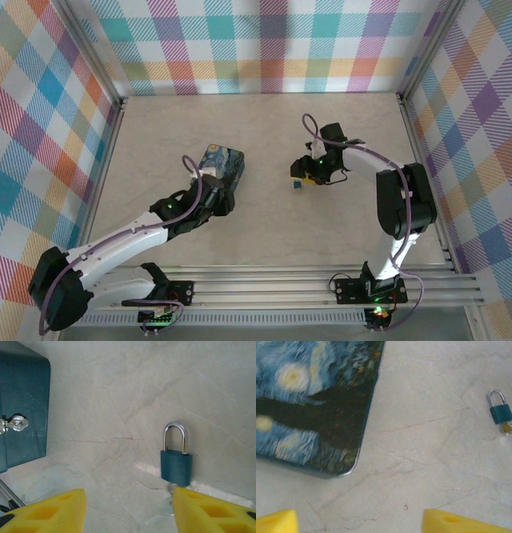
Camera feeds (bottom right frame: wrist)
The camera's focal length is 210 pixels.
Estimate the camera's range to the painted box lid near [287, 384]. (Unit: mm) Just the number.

147

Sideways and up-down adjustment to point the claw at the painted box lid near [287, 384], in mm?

left: 51, then up: 45

